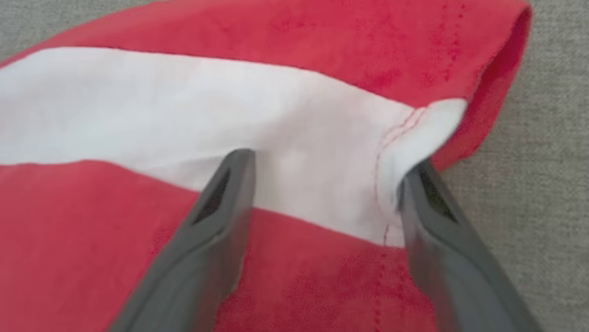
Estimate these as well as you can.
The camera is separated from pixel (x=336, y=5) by 12 cm.
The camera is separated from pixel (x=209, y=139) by 12 cm.
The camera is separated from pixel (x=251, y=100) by 11 cm.
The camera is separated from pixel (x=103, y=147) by 12 cm.
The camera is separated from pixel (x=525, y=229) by 10 cm.
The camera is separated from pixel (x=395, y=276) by 10 cm.
